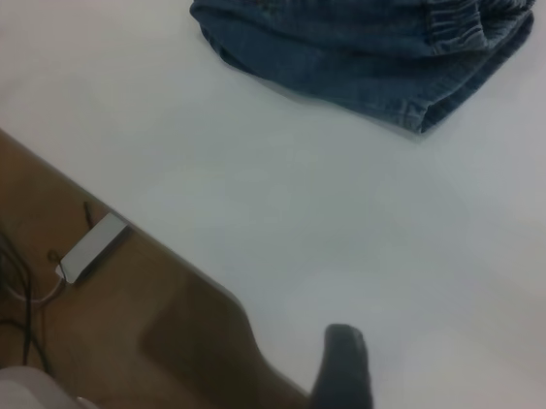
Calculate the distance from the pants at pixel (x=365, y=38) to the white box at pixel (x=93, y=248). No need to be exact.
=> 108 cm
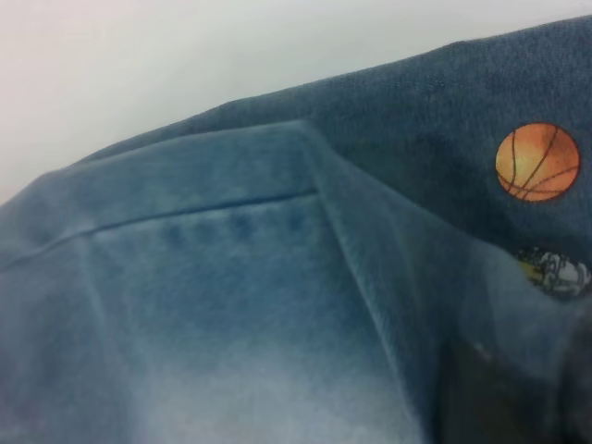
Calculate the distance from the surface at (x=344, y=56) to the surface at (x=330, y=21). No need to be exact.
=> 2 cm
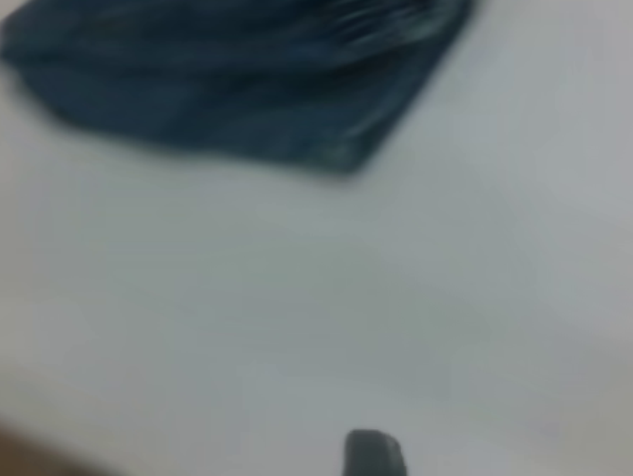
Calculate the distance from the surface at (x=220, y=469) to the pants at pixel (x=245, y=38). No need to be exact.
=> 25 cm
